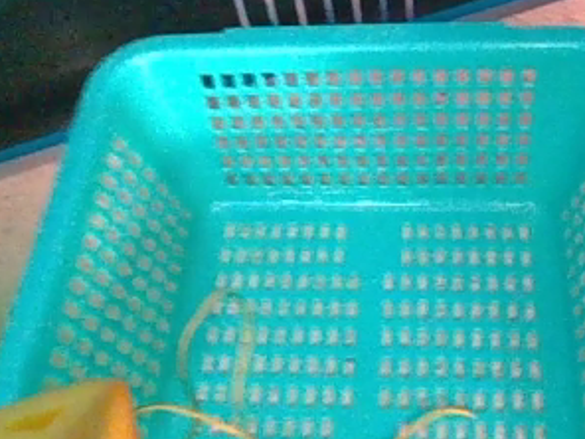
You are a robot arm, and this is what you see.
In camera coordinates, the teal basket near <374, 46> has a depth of 360 millimetres.
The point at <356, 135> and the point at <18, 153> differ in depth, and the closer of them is the point at <356, 135>.
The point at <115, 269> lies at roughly 365 millimetres from the camera.
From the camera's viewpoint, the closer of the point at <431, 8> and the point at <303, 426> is the point at <303, 426>.
